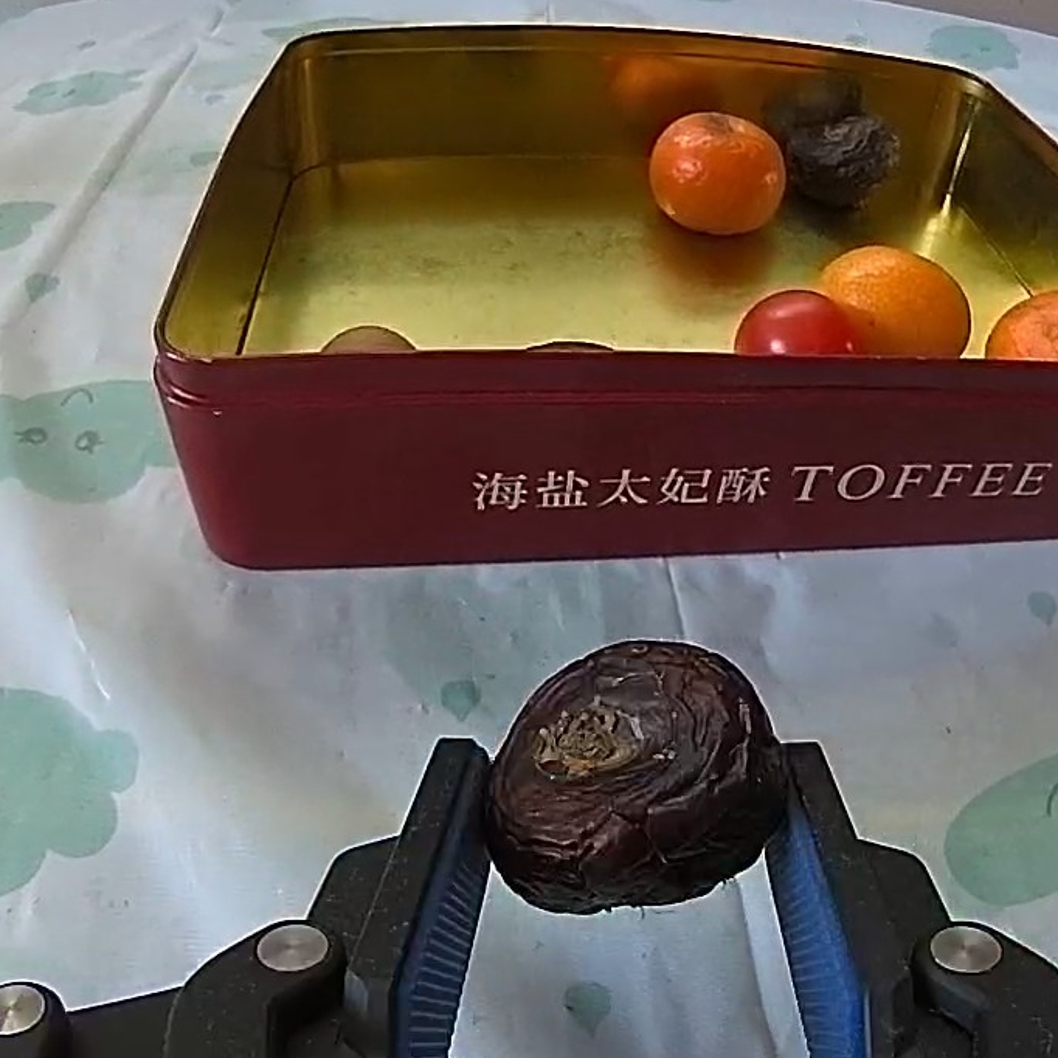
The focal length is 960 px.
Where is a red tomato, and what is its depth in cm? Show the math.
Position in the image: (795, 326)
Edge pixels: (739, 323), (850, 323)
Apparent span = 850 - 739 = 111 px
Physical span ≈ 2.6 cm
Distance from the camera = focal length · physical span / apparent span = 960 · 2.6 / 111 = 22.5 cm
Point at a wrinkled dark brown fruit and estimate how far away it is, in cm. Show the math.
Position in the image: (632, 796)
Edge pixels: (489, 809), (779, 744)
Apparent span = √((779 - 489)² + (809 - 744)²) = 297 px
Physical span ≈ 3.5 cm
Distance from the camera = focal length · physical span / apparent span = 960 · 3.5 / 297 = 11.3 cm
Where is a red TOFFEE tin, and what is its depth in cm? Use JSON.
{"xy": [698, 478], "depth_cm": 18.1}
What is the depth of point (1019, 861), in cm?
15.5
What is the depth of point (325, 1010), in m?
0.07
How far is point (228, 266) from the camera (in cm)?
20.8
